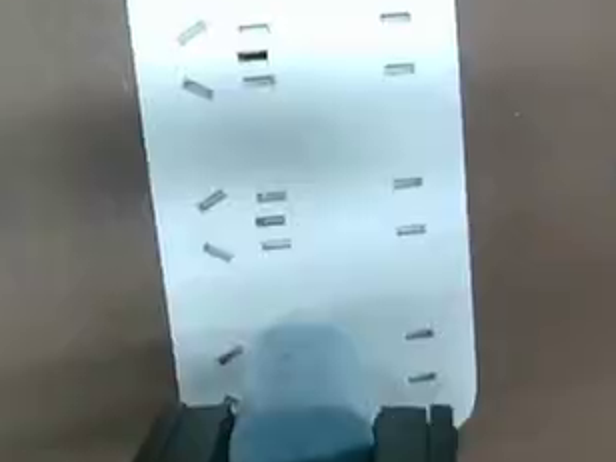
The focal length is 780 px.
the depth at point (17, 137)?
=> ~21.0 centimetres
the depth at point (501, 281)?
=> ~22.9 centimetres
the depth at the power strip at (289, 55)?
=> ~19.1 centimetres
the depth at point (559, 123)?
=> ~21.9 centimetres
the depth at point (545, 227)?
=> ~22.6 centimetres
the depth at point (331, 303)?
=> ~20.5 centimetres
